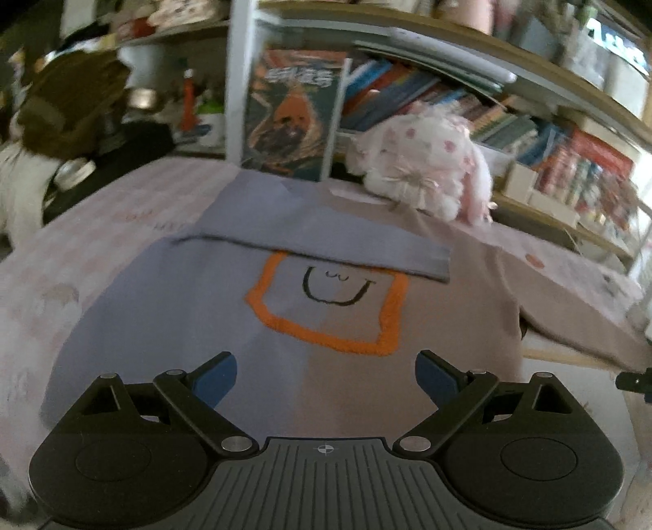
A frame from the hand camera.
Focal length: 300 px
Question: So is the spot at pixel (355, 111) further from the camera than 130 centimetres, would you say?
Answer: No

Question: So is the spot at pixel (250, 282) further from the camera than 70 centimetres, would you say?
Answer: No

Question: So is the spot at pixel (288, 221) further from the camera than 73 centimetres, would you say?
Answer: No

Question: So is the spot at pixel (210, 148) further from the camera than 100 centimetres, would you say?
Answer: No

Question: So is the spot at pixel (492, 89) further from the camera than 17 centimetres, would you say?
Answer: Yes

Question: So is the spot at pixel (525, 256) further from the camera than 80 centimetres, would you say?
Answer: No

